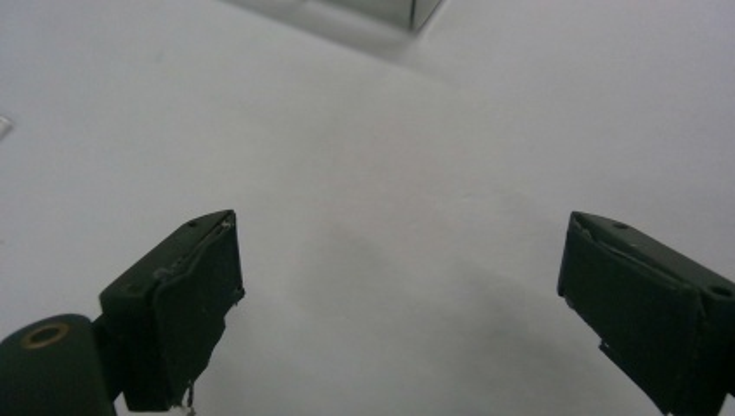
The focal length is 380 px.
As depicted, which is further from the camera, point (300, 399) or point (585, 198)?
point (585, 198)

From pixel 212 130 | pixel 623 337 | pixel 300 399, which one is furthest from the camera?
pixel 212 130

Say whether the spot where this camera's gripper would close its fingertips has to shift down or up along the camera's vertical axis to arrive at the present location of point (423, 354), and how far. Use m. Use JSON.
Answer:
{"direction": "down", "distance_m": 0.039}

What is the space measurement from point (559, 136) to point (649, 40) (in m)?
0.08

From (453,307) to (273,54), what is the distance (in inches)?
5.31

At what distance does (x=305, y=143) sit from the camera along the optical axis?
5.94 inches

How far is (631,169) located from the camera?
0.477ft

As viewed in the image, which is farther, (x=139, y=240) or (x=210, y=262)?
(x=139, y=240)

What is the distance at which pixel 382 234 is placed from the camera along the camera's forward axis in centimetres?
13.4

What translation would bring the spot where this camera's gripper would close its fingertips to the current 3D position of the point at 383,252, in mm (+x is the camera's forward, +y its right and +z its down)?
(19, -3, 9)

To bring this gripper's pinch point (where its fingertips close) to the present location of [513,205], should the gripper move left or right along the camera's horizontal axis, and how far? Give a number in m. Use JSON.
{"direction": "right", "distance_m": 0.045}

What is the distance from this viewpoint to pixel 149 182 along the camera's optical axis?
0.14 m

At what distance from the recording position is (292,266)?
0.13m

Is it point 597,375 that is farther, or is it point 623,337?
point 597,375

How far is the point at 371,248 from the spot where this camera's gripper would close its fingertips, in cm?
2.2

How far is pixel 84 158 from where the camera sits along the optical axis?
0.15 m

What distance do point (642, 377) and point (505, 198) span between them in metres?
0.08

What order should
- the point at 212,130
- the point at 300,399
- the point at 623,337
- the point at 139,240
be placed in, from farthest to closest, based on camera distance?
the point at 212,130
the point at 139,240
the point at 300,399
the point at 623,337

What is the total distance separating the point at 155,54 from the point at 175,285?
15.2 centimetres

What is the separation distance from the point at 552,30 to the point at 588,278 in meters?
0.15

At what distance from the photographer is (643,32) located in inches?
7.02

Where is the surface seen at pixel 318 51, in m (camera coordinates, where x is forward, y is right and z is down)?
(0.173, -0.022, -0.072)

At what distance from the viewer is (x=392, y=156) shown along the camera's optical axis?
0.486 ft

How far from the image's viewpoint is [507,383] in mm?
113

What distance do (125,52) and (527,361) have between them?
0.21 m

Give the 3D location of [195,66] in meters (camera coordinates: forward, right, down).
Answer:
(0.170, -0.078, -0.064)

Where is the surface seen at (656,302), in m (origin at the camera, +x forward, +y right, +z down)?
(0.064, 0.050, 0.016)
